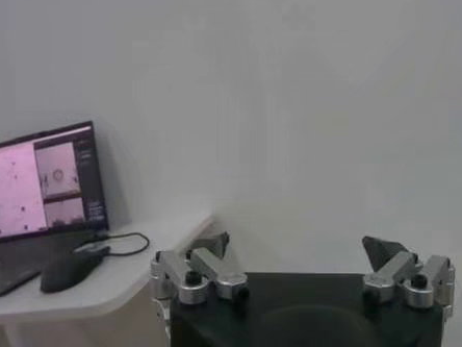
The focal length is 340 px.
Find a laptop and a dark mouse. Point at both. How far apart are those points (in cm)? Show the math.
Laptop: at (40, 178), depth: about 82.0 cm
Dark mouse: at (66, 273), depth: about 51.6 cm
Difference across the image: about 28.6 cm
Depth difference = 82.0 - 51.6 = 30.4 cm
Distance = sqrt(difference across the image^2 + depth difference^2) = sqrt(28.6^2 + 30.4^2) = 41.7 cm
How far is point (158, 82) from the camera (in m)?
0.768
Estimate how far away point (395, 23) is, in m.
0.652
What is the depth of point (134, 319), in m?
0.843
